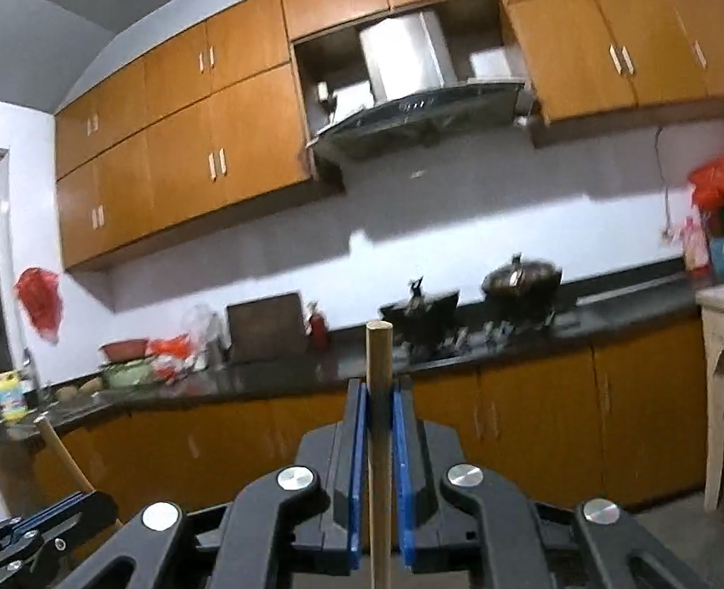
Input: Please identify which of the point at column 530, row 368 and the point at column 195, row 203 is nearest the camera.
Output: The point at column 530, row 368
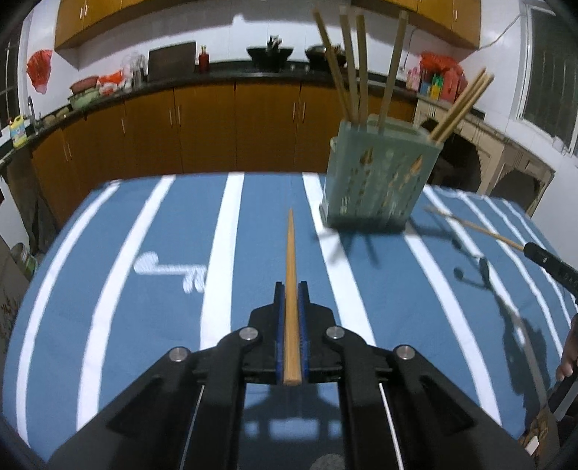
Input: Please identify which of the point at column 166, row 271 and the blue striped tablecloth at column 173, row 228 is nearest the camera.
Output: The point at column 166, row 271
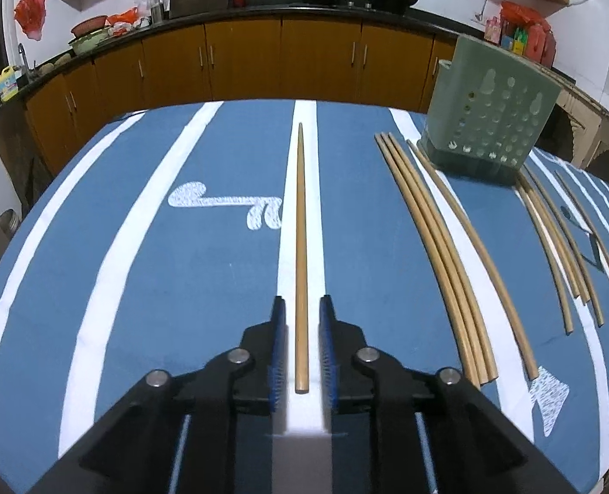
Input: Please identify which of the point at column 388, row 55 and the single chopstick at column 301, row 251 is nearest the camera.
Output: The single chopstick at column 301, row 251
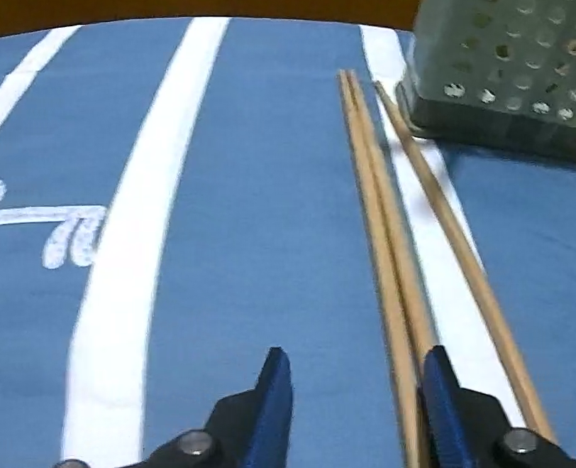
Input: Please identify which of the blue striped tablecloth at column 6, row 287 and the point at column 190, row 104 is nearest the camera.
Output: The blue striped tablecloth at column 6, row 287
